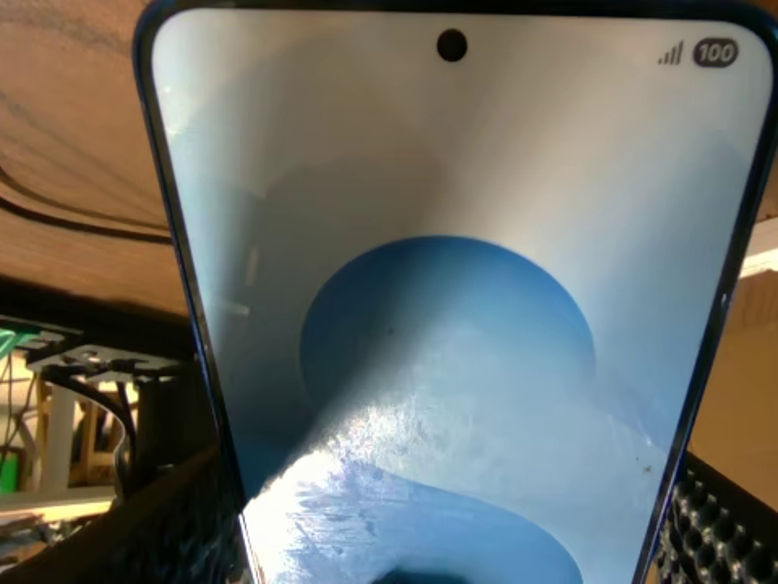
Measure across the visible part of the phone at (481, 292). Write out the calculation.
Real size: about 7.3 cm
Edge pixels: (187, 292), (730, 292)
Apparent size = 730 - 187 = 543 px
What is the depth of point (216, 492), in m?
0.089
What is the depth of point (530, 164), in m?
0.063
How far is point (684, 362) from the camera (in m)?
0.073
